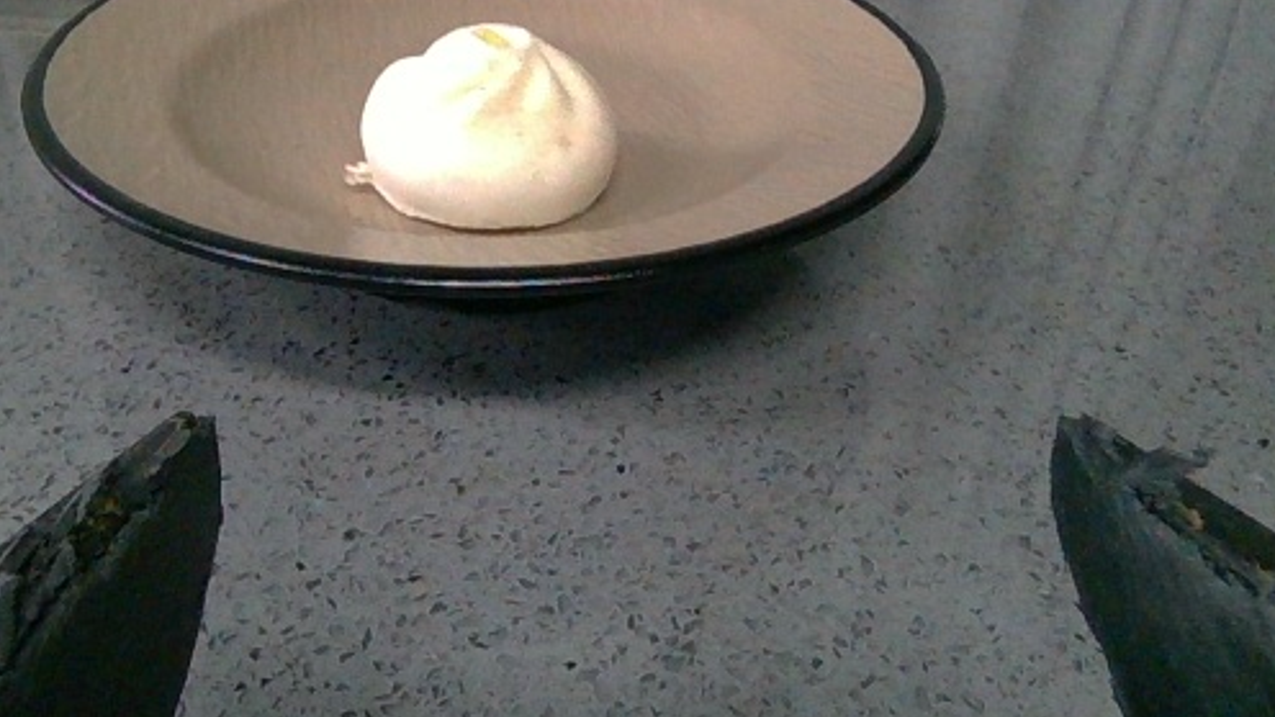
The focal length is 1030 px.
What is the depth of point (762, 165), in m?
0.24
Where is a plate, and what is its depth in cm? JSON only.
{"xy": [196, 106], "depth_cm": 25.7}
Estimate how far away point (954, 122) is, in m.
0.34
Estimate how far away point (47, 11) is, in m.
0.42
